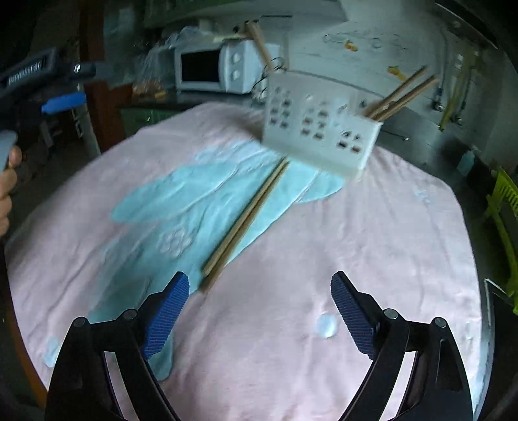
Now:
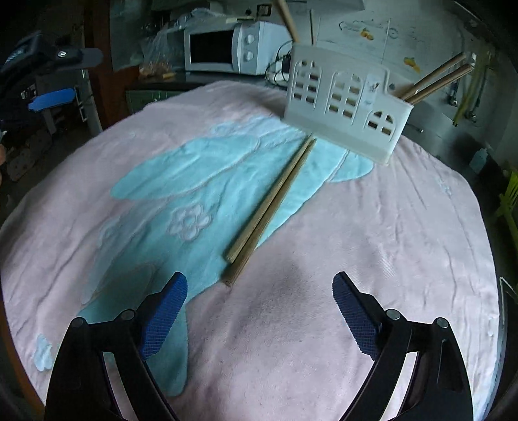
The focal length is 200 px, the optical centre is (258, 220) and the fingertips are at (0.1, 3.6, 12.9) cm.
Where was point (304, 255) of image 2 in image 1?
[267, 269]
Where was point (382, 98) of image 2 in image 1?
[349, 119]
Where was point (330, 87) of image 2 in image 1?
[301, 112]
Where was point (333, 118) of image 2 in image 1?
[305, 140]
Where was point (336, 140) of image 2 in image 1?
[310, 160]
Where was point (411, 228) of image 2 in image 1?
[375, 241]
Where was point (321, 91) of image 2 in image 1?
[294, 116]
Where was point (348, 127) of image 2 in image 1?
[319, 149]
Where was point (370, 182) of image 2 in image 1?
[338, 200]
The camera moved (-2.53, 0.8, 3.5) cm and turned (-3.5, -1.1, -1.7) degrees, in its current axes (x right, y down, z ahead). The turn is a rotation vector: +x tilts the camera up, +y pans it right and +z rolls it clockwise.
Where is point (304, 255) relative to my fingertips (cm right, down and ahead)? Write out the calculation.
Match in image 1: (267, 269)
Lens distortion: small
Corrected for the turn = (267, 269) rotated by (3.5, 1.1, 1.7) degrees = (269, 257)
Parallax in x = 269 − 304 = -35 px
Pixels from centre = 269 − 258 = 11 px
Depth = (focal length × move right − pixels from centre × move ahead) / parallax = (200 × (-2.53) − 11 × 3.5) / (-35) = (-506 − 38.5) / (-35) = -544.5 / (-35) = 15.6 cm
Right of the camera ≈ 3.7 cm
Down from the camera ≈ 2.9 cm
Offset = (right, down, depth) − fingertips = (3.7, 2.9, 15.6) − (0.1, 3.6, 12.9) = (3.6, -0.7, 2.7) cm
Between the fingers? no
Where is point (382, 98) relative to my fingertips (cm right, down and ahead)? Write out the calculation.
Match in image 1: (349, 119)
Lens distortion: too large to triangulate
Depth ≈ 19.1 cm
Right of the camera ≈ 16.5 cm
Down from the camera ≈ -16.2 cm
Offset = (right, down, depth) − fingertips = (16.5, -16.2, 19.1) − (0.1, 3.6, 12.9) = (16.4, -19.8, 6.2) cm
Between the fingers? no
